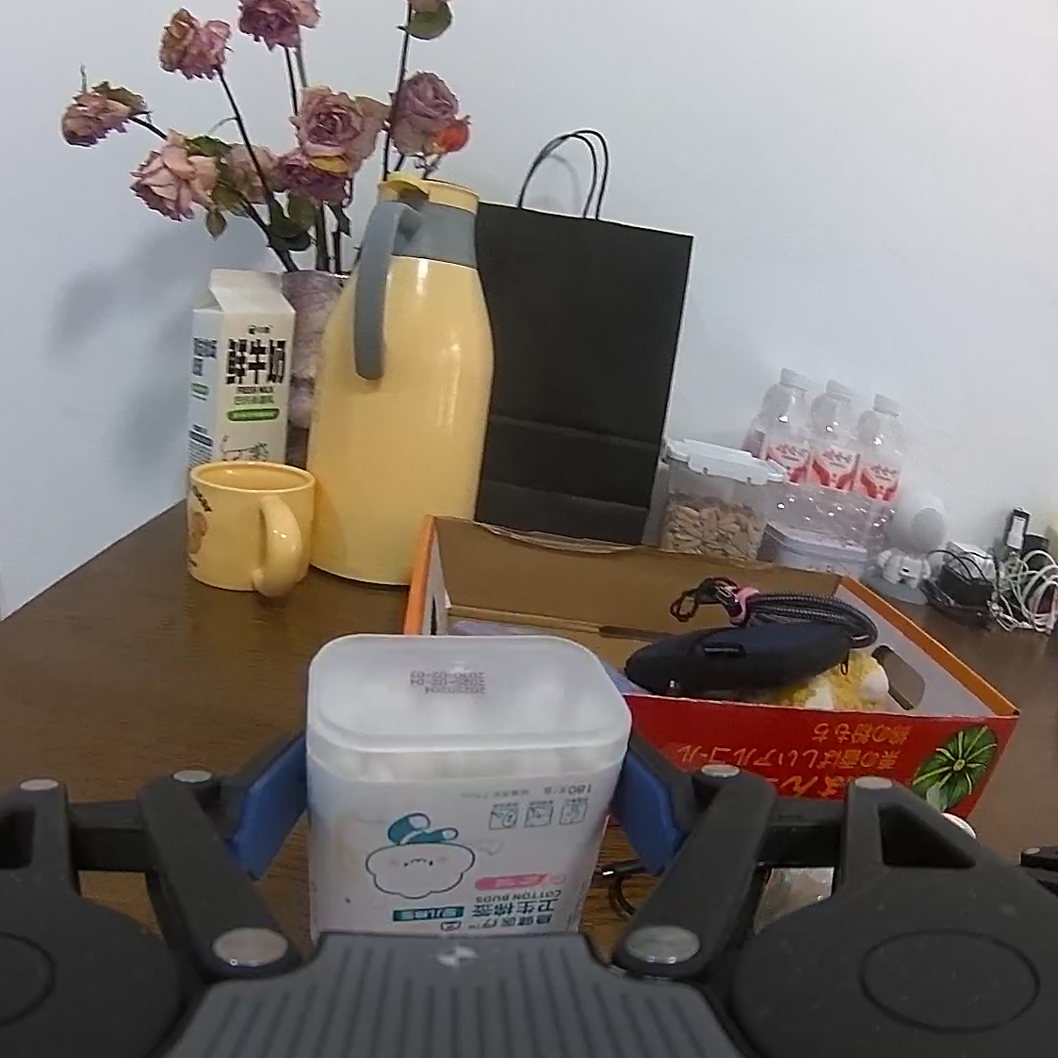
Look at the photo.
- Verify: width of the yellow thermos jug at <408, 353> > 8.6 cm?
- yes
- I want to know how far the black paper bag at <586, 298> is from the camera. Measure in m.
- The black paper bag at <586, 298> sits about 0.609 m away.
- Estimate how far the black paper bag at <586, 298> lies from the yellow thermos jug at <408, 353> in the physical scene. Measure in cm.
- I get 21.9 cm.
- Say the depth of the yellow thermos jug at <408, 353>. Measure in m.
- It's roughly 0.487 m from the lens.
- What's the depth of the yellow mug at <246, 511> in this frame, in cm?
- It's roughly 47.2 cm from the lens.
